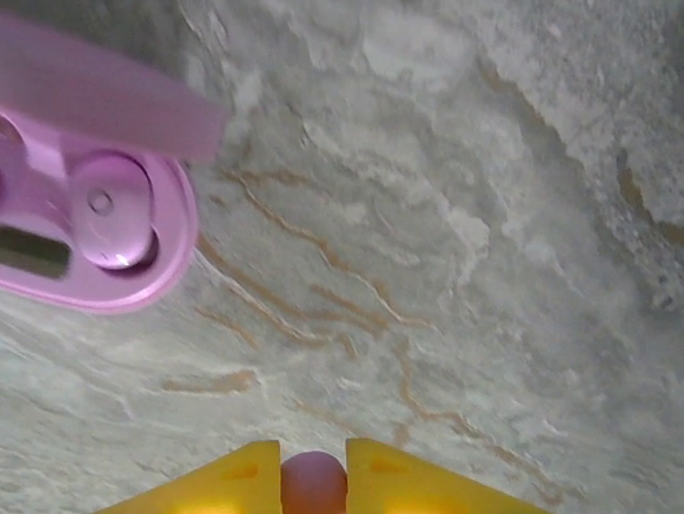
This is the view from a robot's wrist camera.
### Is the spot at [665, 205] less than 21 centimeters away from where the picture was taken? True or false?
true

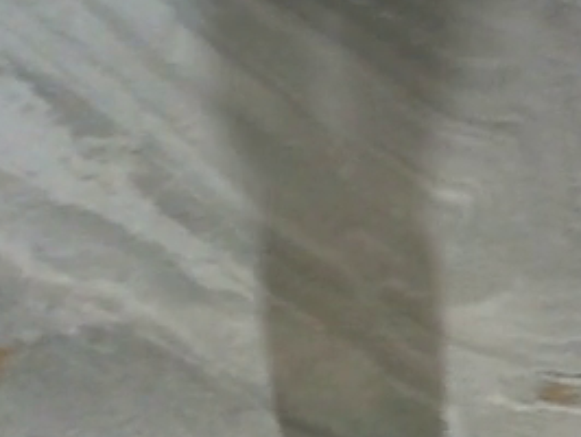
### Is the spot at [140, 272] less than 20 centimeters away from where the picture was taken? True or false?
true

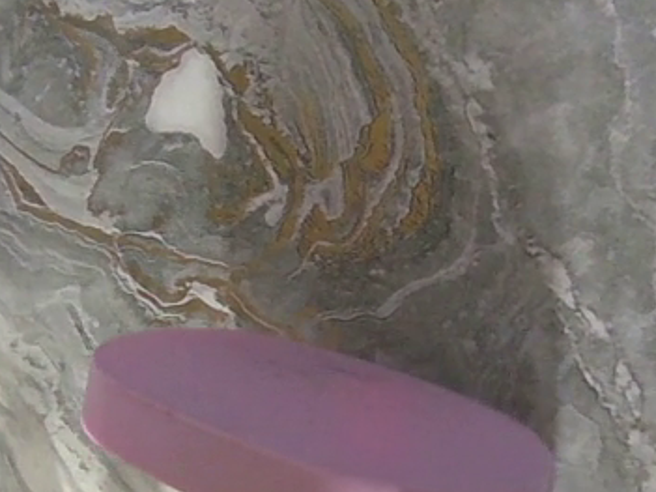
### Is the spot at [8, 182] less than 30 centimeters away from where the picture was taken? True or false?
true

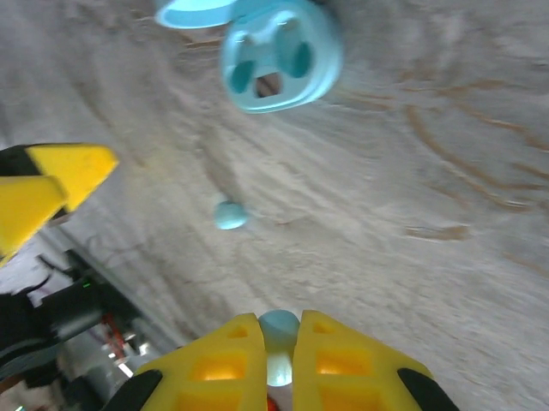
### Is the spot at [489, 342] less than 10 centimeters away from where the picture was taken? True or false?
false

